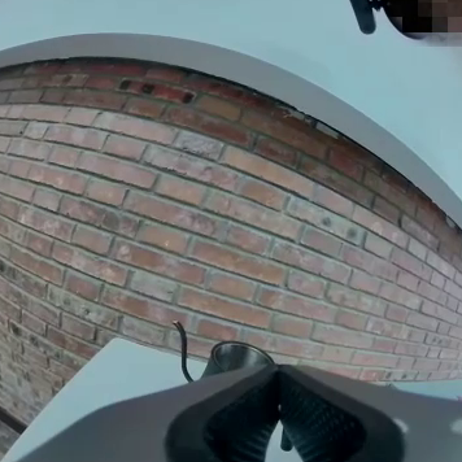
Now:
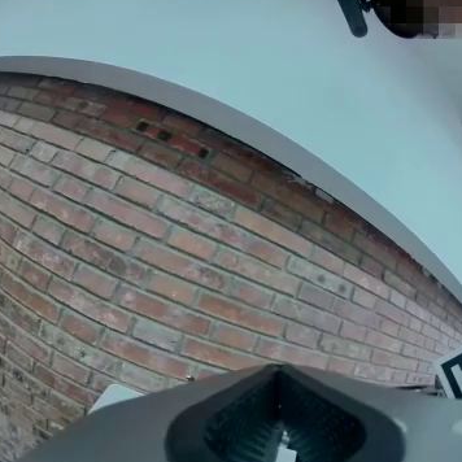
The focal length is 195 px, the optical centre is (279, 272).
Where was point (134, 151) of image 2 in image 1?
[119, 109]
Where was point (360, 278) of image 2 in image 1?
[372, 222]
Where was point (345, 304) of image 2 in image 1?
[356, 251]
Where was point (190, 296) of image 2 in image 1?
[182, 244]
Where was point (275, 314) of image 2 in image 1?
[275, 261]
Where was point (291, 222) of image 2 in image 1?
[289, 160]
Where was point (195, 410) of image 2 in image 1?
on the gripper
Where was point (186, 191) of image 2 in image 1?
[172, 138]
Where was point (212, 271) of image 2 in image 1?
[204, 217]
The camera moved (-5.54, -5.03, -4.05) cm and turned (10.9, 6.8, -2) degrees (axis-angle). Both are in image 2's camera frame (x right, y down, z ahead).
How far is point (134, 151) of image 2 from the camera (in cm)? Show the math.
Match in image 1: (119, 109)
Lens distortion: too large to triangulate
Estimated depth ≈ 37.8 cm
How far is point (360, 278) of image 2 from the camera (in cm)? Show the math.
Match in image 1: (372, 222)
Lens distortion: too large to triangulate
Estimated depth ≈ 60.8 cm
